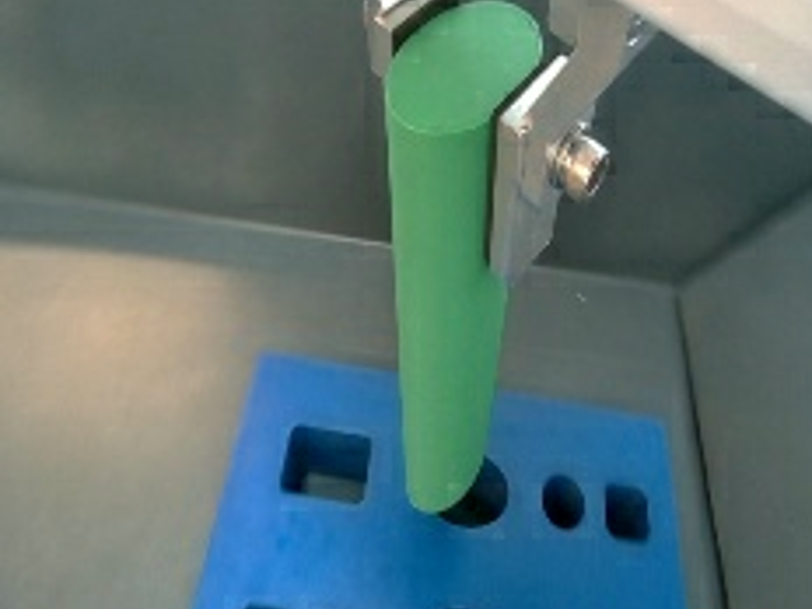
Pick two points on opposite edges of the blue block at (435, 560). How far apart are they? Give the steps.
True span ≈ 22.8 cm
Edge pixels: (208, 560), (677, 560)
Span in pixels = 677 - 208 = 469 px
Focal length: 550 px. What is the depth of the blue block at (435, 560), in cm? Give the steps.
Distance from the camera = focal length · true span / span in pixels = 550 · 22.8 / 469 = 26.7 cm
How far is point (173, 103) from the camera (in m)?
0.365
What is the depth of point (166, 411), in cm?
34.0
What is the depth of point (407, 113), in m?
0.111
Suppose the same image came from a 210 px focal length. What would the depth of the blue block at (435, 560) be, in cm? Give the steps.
Distance from the camera = focal length · true span / span in pixels = 210 · 22.8 / 469 = 10.2 cm
